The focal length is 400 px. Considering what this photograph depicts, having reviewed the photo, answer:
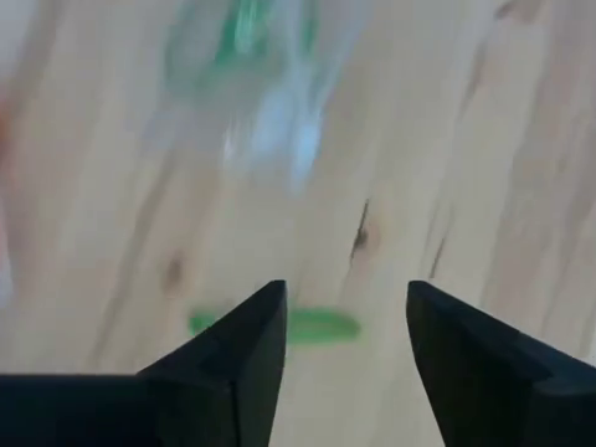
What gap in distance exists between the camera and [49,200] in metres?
0.242

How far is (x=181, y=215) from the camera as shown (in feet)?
0.808

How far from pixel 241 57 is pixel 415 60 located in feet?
0.373

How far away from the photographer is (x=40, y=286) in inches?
9.34

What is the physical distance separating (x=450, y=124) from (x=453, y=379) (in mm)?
220

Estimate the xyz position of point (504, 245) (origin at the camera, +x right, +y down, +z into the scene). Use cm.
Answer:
(13.3, 1.4, 25.8)

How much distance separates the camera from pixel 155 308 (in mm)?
241

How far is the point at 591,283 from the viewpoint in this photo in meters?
0.260

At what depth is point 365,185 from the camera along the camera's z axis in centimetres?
25.6

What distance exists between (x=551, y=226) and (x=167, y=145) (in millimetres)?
253

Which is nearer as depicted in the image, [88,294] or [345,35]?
[88,294]

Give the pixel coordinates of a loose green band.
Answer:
(319, 325)

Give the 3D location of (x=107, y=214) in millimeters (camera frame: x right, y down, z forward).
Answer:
(-116, -6, 243)

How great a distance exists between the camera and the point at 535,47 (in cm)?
27.2

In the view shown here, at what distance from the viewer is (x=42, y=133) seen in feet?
0.802

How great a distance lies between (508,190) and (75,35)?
0.294m
